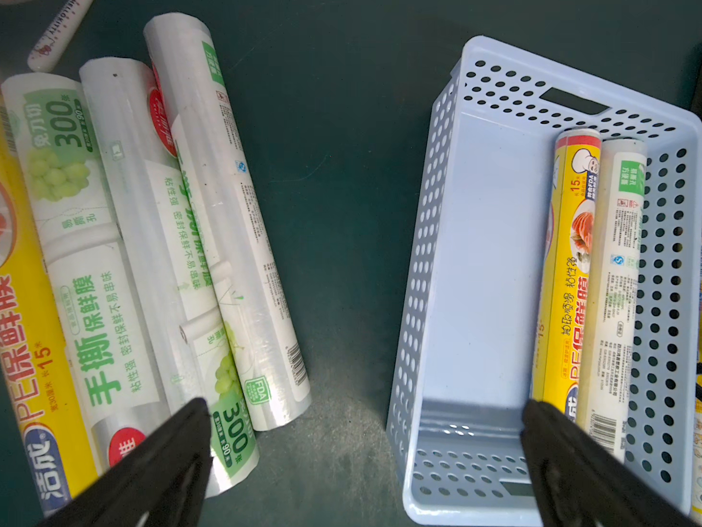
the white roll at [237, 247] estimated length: 11.7 inches
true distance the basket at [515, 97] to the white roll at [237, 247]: 10.8 inches
